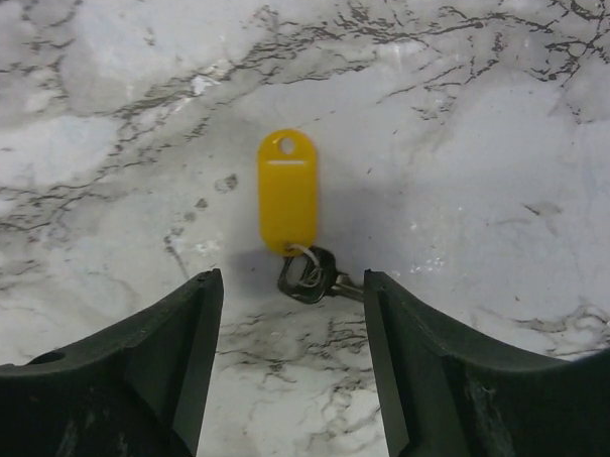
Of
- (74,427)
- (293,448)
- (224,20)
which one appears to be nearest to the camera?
(74,427)

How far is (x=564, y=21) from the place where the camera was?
0.13m

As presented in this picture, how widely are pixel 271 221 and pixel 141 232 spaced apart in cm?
5.5

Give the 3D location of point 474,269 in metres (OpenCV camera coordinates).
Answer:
(0.069, 0.017, 0.159)

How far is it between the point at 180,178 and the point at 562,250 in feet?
0.50

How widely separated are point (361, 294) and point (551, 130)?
93 millimetres

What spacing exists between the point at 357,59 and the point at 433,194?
0.06 m

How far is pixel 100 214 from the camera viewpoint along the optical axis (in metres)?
0.16

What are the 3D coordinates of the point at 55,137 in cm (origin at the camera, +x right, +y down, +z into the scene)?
(-9.6, -3.5, 15.2)

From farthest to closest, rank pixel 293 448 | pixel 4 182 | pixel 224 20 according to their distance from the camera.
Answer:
pixel 293 448 → pixel 4 182 → pixel 224 20

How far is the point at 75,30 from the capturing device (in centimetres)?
13.9

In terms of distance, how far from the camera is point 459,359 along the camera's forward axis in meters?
0.07

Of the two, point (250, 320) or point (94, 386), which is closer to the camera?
point (94, 386)

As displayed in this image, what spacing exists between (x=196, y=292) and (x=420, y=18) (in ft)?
0.38

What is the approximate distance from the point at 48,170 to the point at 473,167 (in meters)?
0.17

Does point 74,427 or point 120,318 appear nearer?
point 74,427

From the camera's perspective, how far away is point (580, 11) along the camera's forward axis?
0.421ft

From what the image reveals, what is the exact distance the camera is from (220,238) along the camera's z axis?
0.16 metres

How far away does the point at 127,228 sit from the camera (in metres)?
0.16

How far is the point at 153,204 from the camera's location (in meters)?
0.16

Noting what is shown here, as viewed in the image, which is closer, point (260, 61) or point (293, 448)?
point (260, 61)

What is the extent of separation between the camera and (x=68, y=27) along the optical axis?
0.456 ft

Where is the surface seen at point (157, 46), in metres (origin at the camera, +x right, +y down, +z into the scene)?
(-0.052, -0.064, 0.139)
